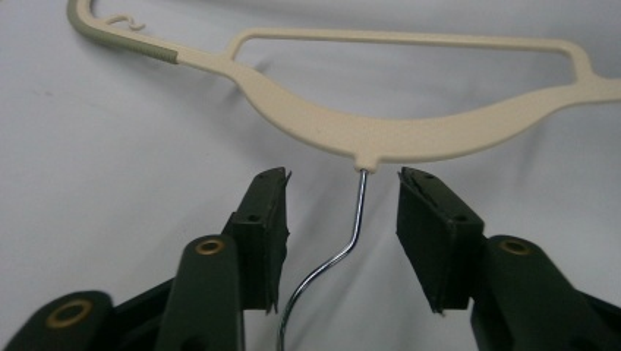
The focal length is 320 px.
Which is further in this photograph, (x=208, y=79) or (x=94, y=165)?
(x=208, y=79)

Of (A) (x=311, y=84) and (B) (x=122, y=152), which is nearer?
(B) (x=122, y=152)

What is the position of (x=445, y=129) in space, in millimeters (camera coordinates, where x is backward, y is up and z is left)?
(-89, 13, -38)

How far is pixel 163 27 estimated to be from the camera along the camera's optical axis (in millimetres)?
199

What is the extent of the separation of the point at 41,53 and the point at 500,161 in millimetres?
262

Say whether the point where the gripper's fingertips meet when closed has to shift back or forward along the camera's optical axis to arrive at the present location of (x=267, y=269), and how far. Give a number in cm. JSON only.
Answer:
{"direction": "back", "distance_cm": 3.9}

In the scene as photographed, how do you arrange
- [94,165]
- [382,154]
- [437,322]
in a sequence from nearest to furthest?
[382,154] < [437,322] < [94,165]

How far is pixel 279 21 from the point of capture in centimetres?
20.2

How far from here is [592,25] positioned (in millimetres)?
202

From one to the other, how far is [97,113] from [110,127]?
14mm

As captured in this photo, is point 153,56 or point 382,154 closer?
point 382,154

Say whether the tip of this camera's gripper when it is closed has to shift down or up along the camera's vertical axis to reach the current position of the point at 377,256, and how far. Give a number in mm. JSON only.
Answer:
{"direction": "down", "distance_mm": 26}

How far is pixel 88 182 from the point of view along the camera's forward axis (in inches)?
5.78

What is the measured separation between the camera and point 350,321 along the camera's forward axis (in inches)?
4.73

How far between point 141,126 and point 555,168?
20.6 centimetres

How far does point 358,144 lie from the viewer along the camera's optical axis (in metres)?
0.089

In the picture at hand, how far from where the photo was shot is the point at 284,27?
0.654 feet

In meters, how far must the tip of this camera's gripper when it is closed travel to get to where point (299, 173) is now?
0.040

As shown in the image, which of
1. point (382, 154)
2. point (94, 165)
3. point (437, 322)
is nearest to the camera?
point (382, 154)

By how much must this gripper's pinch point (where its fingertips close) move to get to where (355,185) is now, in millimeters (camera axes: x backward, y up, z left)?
(-33, 3, -11)

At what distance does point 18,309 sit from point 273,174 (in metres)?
0.115

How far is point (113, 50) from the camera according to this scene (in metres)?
0.188

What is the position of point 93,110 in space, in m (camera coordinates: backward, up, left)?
(-0.167, 0.034, 0.115)

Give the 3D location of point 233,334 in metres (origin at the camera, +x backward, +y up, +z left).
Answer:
(-0.049, -0.025, 0.012)

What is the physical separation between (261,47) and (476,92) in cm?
12.6

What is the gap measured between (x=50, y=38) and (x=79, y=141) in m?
0.086

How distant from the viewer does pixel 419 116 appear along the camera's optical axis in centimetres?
16.7
